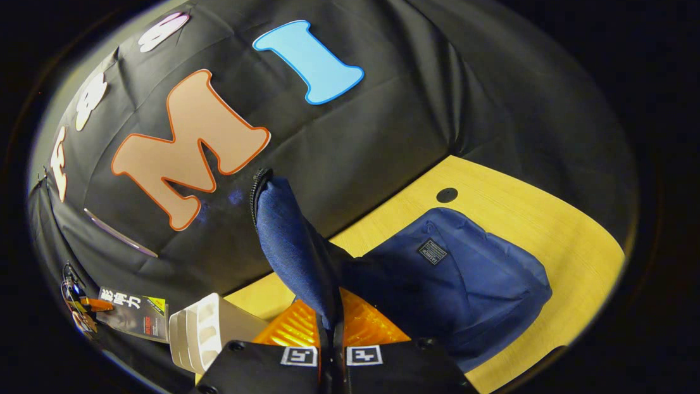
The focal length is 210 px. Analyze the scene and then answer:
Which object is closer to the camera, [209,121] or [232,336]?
[232,336]

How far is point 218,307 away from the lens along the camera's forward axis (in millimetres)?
253

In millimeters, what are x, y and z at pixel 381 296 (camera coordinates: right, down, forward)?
(41, 139, 219)

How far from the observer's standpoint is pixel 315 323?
8.3 cm

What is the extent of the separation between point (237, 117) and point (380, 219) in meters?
0.405

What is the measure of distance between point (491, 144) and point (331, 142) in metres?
0.453

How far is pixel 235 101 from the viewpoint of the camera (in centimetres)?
32.4

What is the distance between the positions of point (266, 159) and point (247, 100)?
15.4 cm

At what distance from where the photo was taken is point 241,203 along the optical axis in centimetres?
40.6

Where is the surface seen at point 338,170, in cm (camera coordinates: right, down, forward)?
(-2.5, -6.5, 43.5)

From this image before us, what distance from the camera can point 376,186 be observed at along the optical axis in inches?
18.81

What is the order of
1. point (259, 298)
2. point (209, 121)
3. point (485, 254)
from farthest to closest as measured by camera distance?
point (259, 298) > point (209, 121) > point (485, 254)

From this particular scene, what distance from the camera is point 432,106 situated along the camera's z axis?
0.419 metres

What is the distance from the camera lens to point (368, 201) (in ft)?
1.607

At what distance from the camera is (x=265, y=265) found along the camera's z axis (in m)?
0.503

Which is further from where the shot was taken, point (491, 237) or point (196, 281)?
point (196, 281)

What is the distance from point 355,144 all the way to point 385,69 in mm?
215

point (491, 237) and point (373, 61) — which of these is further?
point (373, 61)

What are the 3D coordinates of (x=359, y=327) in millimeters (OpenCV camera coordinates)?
(7, 76, 84)

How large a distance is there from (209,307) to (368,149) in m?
0.517

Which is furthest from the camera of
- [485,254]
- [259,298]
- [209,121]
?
[259,298]

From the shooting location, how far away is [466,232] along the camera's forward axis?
0.255m

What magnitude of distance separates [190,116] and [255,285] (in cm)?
55.4
